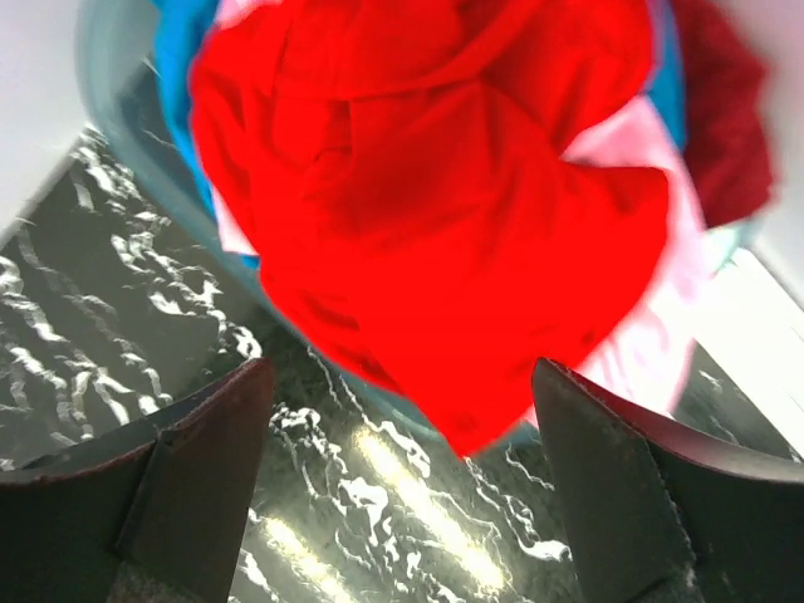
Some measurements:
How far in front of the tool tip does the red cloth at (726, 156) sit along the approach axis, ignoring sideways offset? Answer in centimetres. 12.1 cm
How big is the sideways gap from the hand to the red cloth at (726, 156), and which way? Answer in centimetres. right: 15.3 cm
